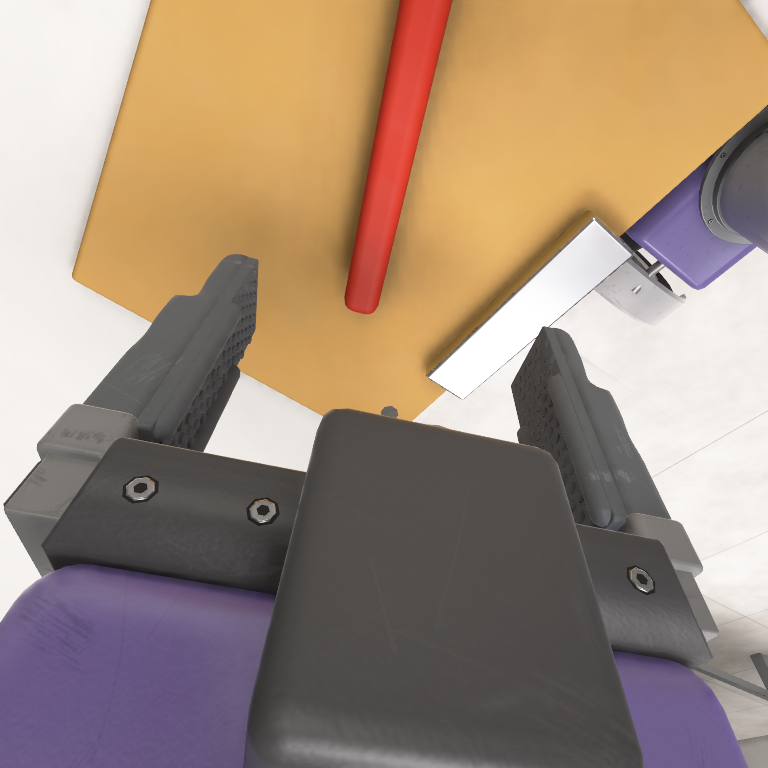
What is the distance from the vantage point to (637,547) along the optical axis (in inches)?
3.07

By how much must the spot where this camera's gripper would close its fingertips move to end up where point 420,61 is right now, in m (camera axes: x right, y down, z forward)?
(0.009, -0.098, 0.008)

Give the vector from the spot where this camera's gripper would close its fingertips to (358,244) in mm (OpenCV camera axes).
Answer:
(-16, -45, 54)

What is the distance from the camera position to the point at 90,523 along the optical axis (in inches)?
2.39

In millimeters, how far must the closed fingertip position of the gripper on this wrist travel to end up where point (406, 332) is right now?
107

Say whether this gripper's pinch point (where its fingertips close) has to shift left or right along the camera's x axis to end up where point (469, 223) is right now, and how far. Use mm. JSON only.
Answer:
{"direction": "right", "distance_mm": 38}

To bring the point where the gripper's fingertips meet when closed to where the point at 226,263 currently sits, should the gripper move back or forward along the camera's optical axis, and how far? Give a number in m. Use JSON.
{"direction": "back", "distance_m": 0.021}

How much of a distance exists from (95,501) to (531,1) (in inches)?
8.32

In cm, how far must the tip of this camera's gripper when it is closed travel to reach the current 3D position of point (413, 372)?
12.6

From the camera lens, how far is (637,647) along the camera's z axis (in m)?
0.065

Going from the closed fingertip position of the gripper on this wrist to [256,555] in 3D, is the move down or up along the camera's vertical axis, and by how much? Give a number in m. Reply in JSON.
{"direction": "down", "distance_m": 0.043}

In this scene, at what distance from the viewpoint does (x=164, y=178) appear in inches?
8.56

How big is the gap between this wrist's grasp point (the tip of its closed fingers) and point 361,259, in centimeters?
7.1

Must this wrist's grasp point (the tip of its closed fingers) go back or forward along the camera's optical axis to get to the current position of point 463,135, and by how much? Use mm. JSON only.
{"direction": "forward", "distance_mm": 40}

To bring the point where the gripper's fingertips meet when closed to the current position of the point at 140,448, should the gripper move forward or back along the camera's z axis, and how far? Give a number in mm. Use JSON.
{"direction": "back", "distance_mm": 86}

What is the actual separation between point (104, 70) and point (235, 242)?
8.6 cm

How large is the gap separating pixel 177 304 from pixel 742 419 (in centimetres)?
173.1

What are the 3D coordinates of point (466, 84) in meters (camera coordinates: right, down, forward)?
(0.034, -0.122, 0.185)

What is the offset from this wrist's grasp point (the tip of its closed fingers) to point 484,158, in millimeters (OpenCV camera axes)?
(41, -81, 45)

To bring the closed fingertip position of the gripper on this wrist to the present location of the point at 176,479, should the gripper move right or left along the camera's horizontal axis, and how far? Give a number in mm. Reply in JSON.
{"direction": "left", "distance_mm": 35}
